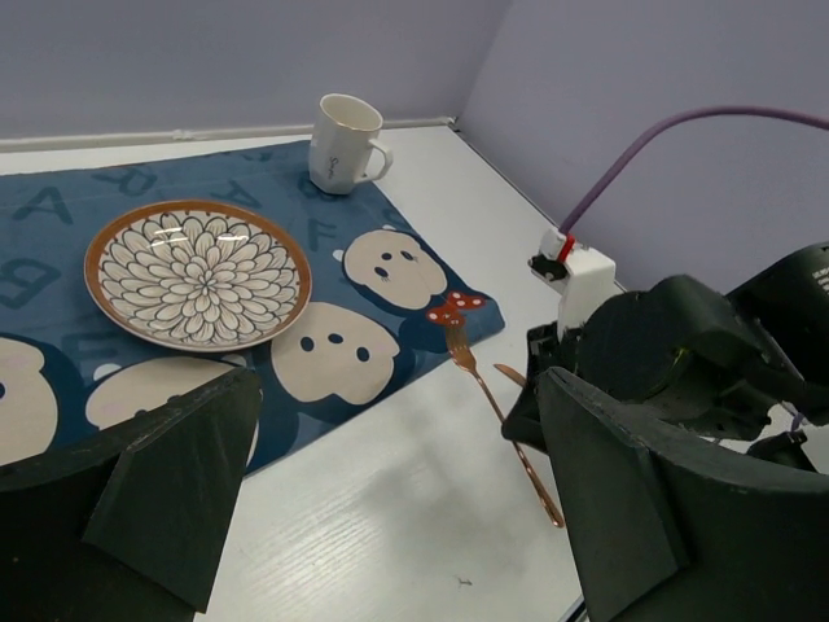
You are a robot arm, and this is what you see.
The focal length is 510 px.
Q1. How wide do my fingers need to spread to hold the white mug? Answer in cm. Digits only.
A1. 9.0

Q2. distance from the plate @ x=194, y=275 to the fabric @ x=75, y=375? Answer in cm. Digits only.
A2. 14.7

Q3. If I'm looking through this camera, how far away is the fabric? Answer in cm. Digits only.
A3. 41.3

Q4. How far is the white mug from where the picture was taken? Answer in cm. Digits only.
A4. 61.4

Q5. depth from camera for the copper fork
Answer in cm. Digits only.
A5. 58.1

